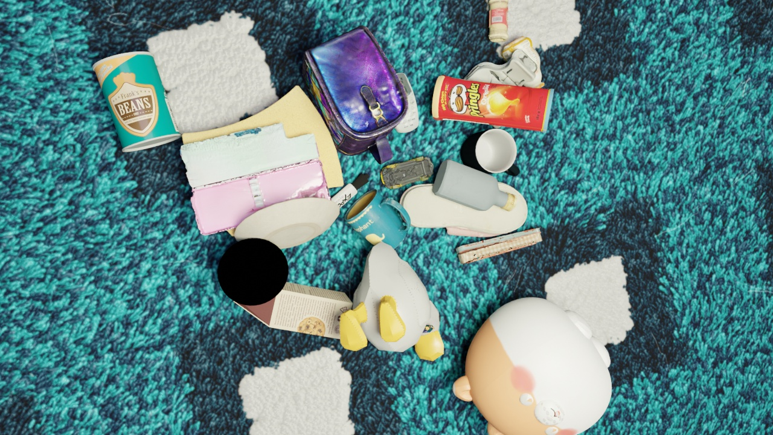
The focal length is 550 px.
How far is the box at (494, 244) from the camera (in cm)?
113.8
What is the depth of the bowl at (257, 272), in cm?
94.4
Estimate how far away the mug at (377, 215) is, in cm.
105.1
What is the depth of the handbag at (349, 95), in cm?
98.0
